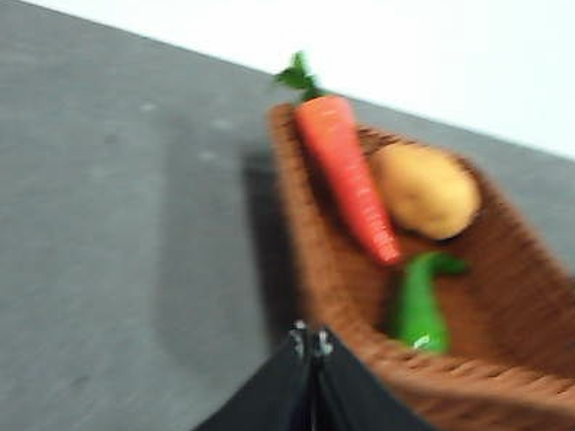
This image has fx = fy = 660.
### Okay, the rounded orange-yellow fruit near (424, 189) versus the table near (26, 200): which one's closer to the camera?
the table

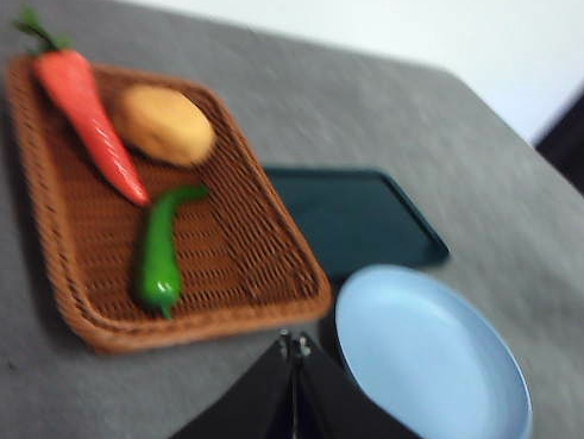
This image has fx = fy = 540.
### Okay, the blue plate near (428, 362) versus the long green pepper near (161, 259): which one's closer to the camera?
the long green pepper

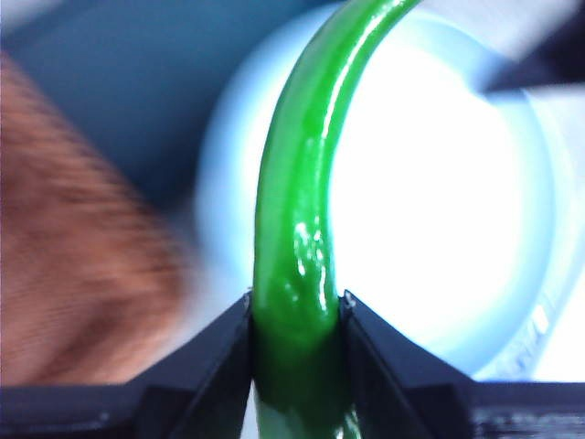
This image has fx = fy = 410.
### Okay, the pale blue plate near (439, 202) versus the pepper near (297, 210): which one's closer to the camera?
the pepper

